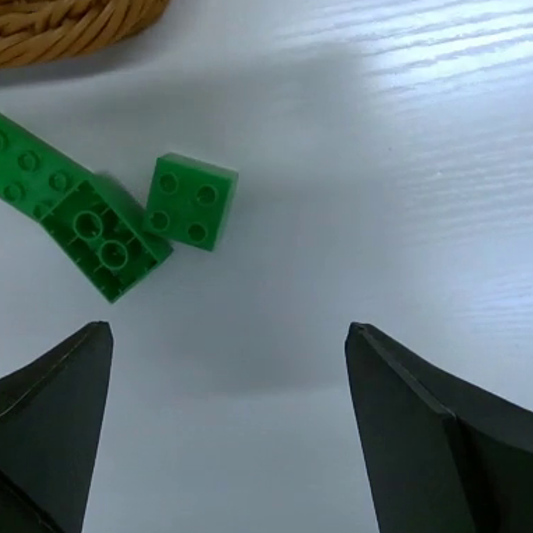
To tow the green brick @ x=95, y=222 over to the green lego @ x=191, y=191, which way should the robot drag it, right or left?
right

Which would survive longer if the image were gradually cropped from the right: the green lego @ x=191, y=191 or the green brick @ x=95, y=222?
the green brick

